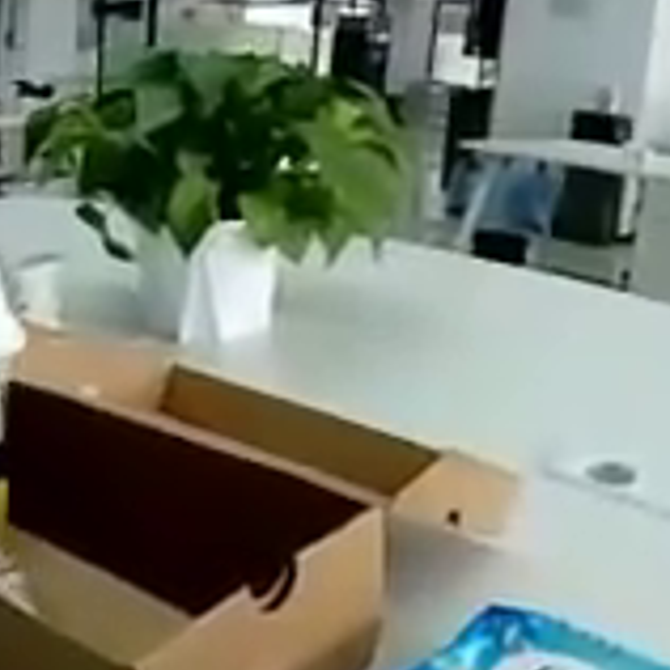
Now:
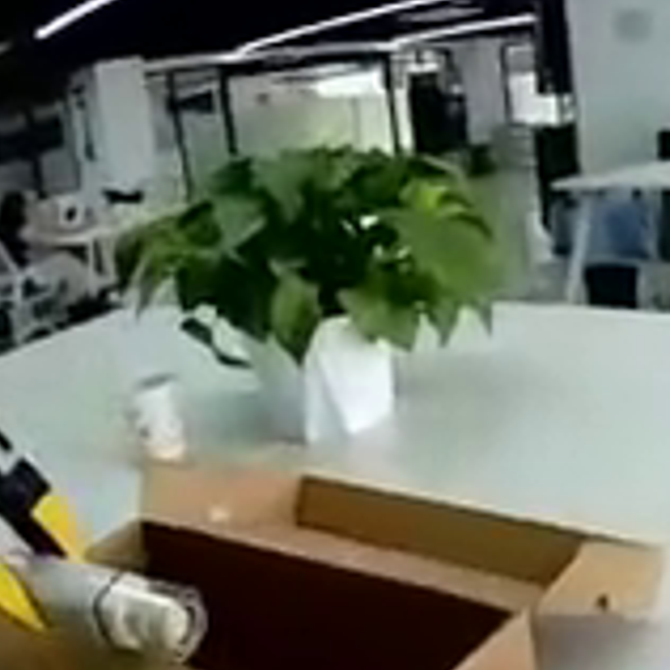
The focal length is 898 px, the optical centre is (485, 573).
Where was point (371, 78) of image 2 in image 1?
[300, 12]
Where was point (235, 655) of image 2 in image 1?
[87, 527]
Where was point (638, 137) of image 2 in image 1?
[552, 114]
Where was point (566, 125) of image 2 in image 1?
[483, 90]
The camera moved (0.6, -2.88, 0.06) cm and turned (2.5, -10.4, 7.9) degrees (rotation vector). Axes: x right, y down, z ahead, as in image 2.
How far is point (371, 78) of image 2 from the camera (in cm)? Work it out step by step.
Match in image 1: (300, 12)
Lens distortion: too large to triangulate
Depth ≈ 541.6 cm
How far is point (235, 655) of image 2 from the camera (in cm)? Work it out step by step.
Match in image 1: (87, 527)
Lens distortion: too large to triangulate
Depth ≈ 54.6 cm
